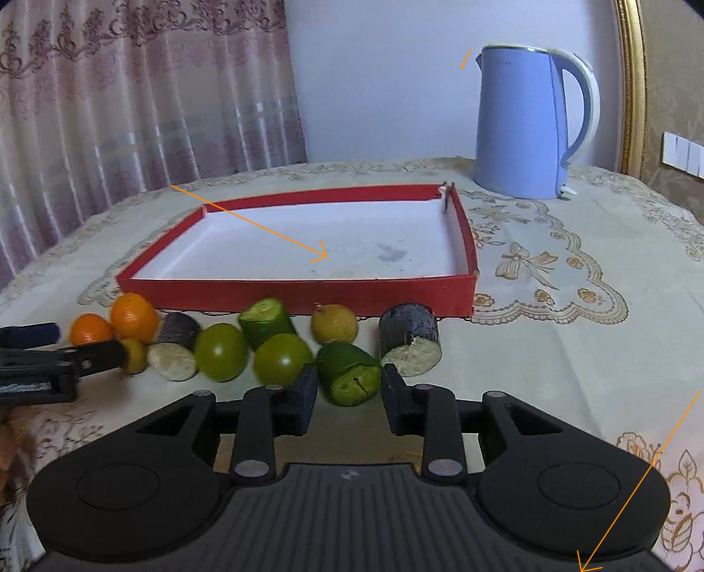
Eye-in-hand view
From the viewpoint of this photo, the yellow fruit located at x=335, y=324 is 20 centimetres away.
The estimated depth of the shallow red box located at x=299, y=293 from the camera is 22 centimetres.
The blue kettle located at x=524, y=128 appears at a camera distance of 37 centimetres.
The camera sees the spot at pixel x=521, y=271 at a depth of 26 centimetres.
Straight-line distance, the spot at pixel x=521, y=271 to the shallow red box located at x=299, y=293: 19 centimetres.
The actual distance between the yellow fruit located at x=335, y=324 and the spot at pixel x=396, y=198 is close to 22 centimetres.
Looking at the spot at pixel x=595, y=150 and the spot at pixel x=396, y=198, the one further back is the spot at pixel x=595, y=150.
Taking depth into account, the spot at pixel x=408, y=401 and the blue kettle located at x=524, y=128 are 44 centimetres apart.
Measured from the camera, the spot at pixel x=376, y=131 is 113 centimetres away.
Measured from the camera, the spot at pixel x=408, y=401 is 10 centimetres away.
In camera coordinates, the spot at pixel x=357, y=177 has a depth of 54 centimetres.
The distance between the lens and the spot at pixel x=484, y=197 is 41 centimetres.
